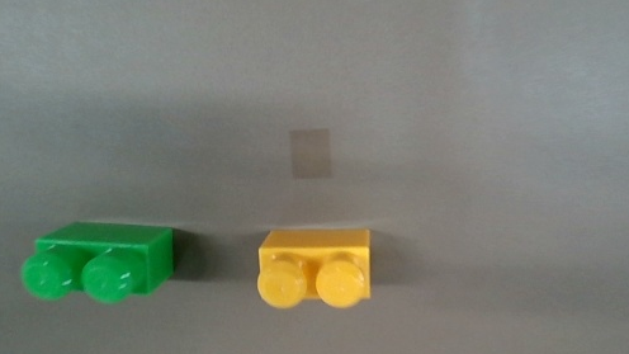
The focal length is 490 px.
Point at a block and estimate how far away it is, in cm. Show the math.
Location: (306, 264)
Endpoints: (260, 268), (369, 268)
Apparent size = 369 - 260 = 109 px
Physical size ≈ 6.0 cm
Depth = focal length · physical size / apparent size = 490 · 6.0 / 109 = 27.0 cm
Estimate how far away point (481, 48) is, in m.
0.292
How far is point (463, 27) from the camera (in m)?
0.289
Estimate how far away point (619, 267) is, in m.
0.321
